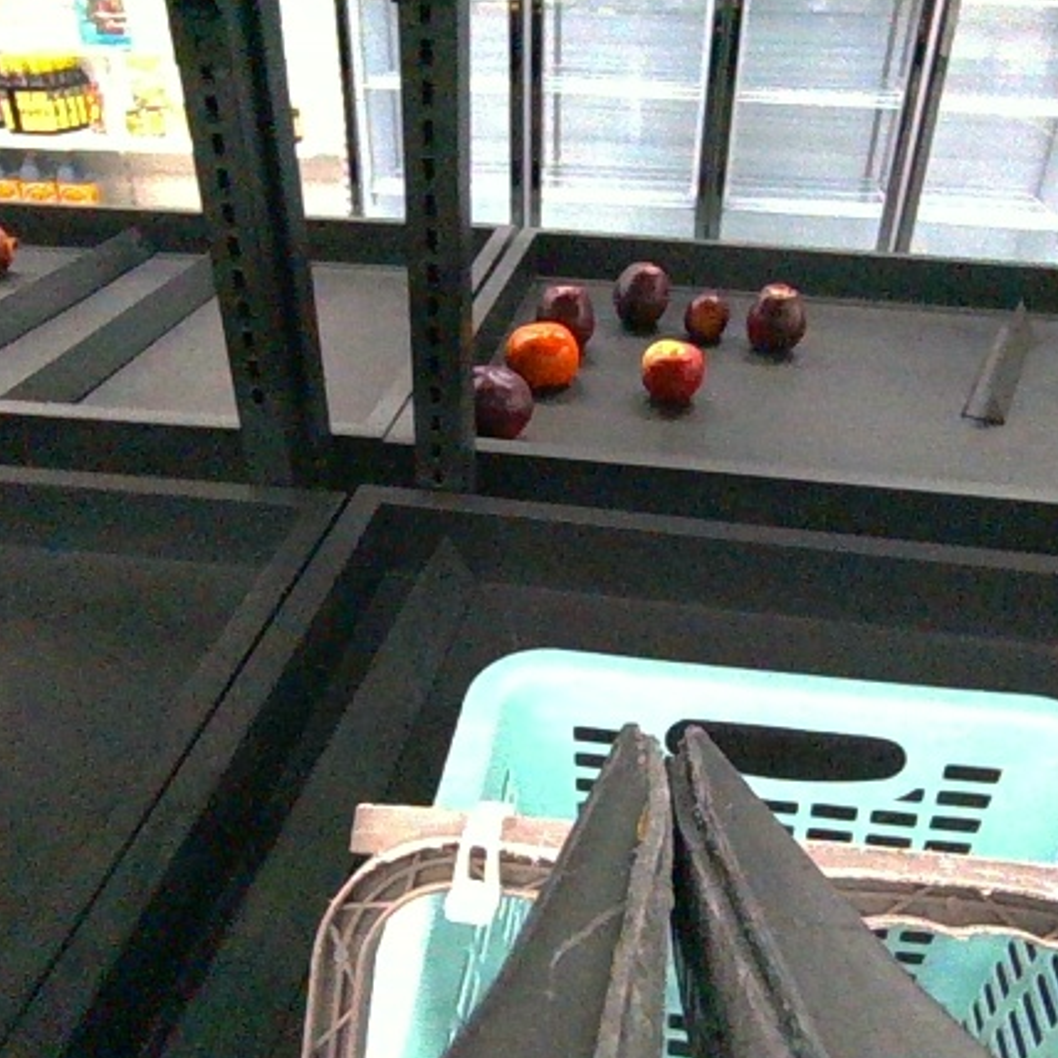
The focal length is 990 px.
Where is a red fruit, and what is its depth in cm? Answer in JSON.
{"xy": [673, 362], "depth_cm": 113.8}
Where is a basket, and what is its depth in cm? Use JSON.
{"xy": [947, 770], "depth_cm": 44.6}
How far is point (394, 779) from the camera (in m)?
0.647
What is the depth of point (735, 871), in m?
0.075
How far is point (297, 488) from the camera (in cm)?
86.9
